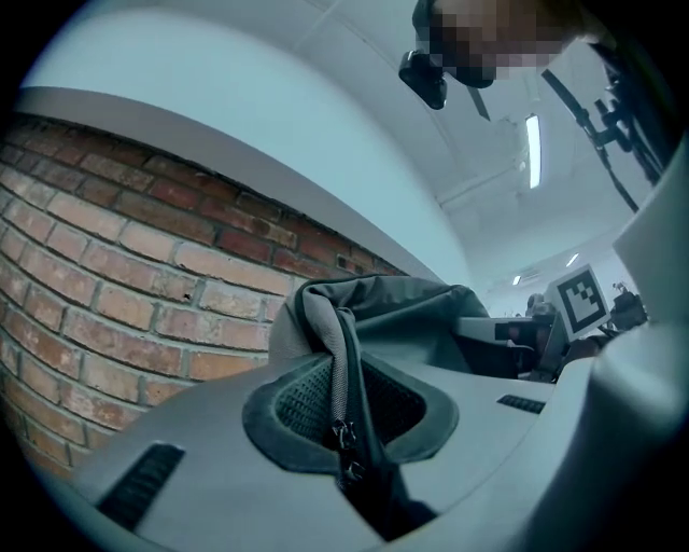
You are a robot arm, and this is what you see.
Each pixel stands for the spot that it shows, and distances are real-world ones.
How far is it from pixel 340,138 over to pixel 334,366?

657 millimeters

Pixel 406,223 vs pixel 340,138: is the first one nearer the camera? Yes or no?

No

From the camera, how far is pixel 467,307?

179 millimeters

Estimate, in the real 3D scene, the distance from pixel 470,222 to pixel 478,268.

950 millimeters

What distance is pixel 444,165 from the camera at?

1712 millimeters

